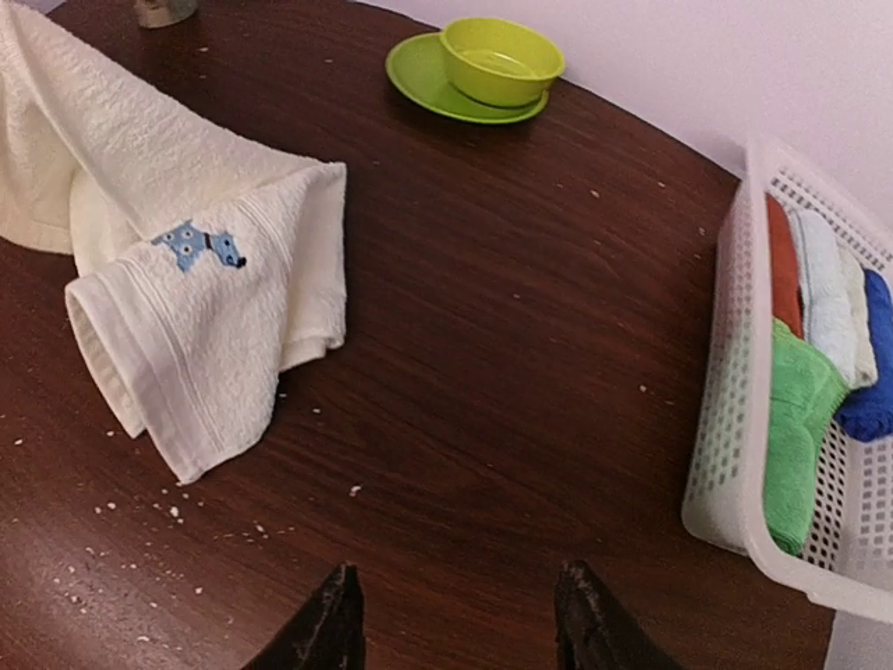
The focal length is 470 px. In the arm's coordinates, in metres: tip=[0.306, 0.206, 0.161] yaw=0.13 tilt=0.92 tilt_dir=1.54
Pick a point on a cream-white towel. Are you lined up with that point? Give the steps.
Cream-white towel: pixel (829, 328)
Where the gripper would land, going straight down: (402, 574)
Gap right in the picture ≈ 0.292 m
Gap up in the picture ≈ 0.130 m
Picture right, in the arm's axes = (cos(yaw), sin(yaw)) = (cos(0.13), sin(0.13)) = (0.992, 0.130)
Picture up, in the arm's axes = (-sin(yaw), cos(yaw)) = (-0.130, 0.992)
Move = gap right × picture right + gap up × picture up = 0.292 × (0.992, 0.130) + 0.130 × (-0.130, 0.992) = (0.273, 0.167) m
Target = tip + move = (0.306, 0.206) + (0.273, 0.167) = (0.579, 0.373) m
Length of the move = √(0.273² + 0.167²) = 0.320 m
Lined up (within 0.02 m)? 0.320 ≥ 0.02, so no
